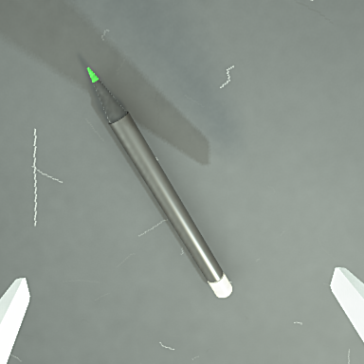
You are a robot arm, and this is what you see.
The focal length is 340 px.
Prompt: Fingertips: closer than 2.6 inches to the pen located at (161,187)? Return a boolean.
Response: True

